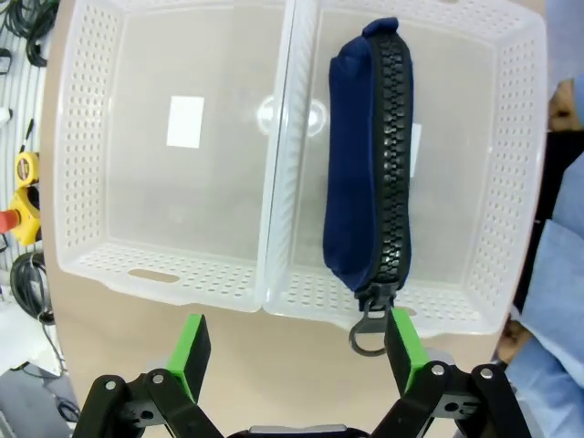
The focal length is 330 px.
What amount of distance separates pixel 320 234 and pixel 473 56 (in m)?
0.238

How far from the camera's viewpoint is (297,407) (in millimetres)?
370

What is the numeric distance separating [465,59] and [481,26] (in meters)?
0.040

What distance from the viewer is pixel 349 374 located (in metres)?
0.352

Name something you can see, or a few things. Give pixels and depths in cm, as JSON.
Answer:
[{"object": "labelled basket", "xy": [78, 164], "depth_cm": 27.9}]

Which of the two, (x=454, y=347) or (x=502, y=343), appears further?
(x=502, y=343)

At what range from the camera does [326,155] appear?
0.989 ft

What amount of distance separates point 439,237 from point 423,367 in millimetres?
230

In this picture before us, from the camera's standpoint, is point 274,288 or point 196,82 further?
point 196,82

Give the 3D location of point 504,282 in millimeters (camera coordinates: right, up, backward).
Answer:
(182, -49, -242)

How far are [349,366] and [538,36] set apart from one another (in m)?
0.385

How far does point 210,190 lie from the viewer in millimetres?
318

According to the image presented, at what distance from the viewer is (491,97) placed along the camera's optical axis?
26.9cm

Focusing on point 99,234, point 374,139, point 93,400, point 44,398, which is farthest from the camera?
point 44,398

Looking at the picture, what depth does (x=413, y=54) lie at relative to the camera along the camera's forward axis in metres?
0.272

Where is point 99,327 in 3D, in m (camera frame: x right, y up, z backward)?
(-0.255, -0.135, -0.375)

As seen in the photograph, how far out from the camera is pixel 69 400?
157.3 cm

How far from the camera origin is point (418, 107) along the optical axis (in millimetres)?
283
